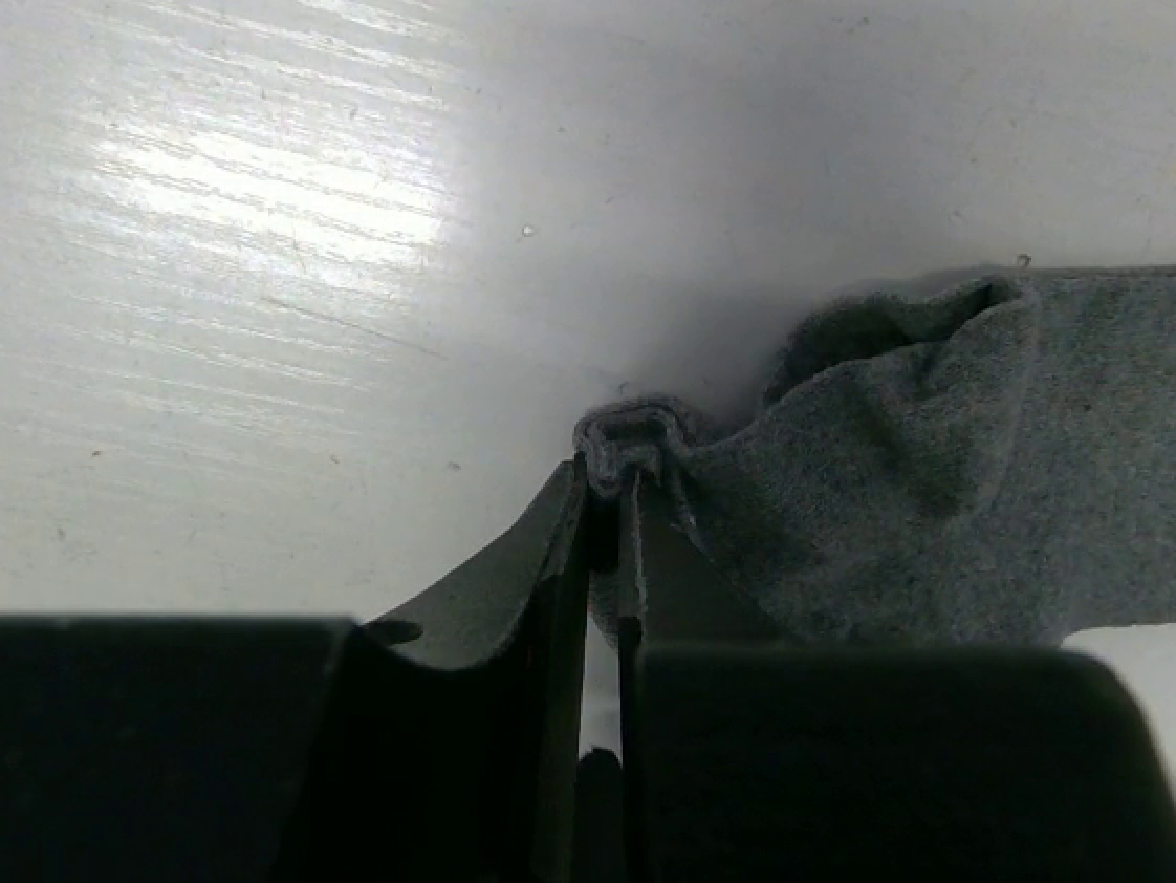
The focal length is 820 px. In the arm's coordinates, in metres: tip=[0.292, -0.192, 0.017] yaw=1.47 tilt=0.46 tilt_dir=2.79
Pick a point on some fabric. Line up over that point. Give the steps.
Fabric: pixel (1026, 458)
Going straight down, the gripper lands at: (608, 472)
Offset right in the picture ≈ 0.084 m
Offset up in the picture ≈ -0.002 m
Picture right, in the arm's axes = (cos(yaw), sin(yaw)) = (cos(1.47), sin(1.47)) = (0.101, 0.995)
Picture up, in the arm's axes = (-sin(yaw), cos(yaw)) = (-0.995, 0.101)
Move = offset right · picture right + offset up · picture up = 0.084 · (0.101, 0.995) + (-0.002) · (-0.995, 0.101) = (0.010, 0.083) m
New position = tip + move = (0.292, -0.192) + (0.010, 0.083) = (0.302, -0.109) m
Length of the move = √(0.010² + 0.083²) = 0.084 m
Lined up before the move (within 0.02 m)? 0.084 ≥ 0.02, so no
